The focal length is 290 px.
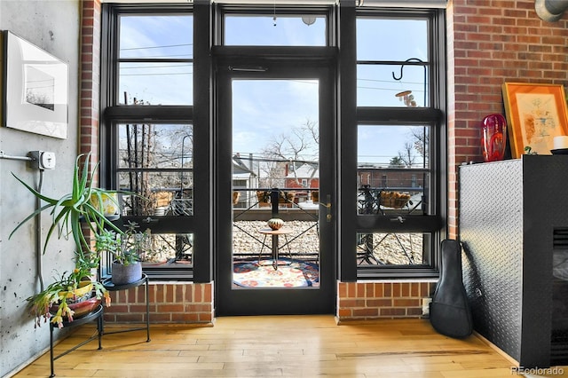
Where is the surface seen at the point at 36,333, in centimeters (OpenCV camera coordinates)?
(-153, 89, 178)

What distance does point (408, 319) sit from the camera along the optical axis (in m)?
2.24

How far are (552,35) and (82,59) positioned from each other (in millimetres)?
3647

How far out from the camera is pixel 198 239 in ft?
7.23

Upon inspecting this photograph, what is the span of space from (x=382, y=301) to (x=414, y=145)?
1.29 meters

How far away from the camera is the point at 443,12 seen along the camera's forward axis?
2334mm

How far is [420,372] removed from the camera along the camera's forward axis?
5.38 ft

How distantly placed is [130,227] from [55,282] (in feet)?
1.82

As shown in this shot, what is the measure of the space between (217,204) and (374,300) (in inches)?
57.5

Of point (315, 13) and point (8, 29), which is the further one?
point (315, 13)

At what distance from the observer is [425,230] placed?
2.34 metres

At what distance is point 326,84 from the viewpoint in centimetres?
236

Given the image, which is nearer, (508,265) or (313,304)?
(508,265)

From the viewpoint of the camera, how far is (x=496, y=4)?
2.22m

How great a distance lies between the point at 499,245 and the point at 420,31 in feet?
5.90

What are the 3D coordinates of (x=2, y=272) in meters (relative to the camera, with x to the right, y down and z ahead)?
(-1.53, 0.45, 1.56)

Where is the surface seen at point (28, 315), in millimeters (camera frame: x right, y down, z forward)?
(-1523, 755, 1713)

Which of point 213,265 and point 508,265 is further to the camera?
point 213,265

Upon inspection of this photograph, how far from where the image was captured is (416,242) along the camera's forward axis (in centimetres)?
244

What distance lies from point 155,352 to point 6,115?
161 cm

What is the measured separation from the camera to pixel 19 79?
1.61 metres
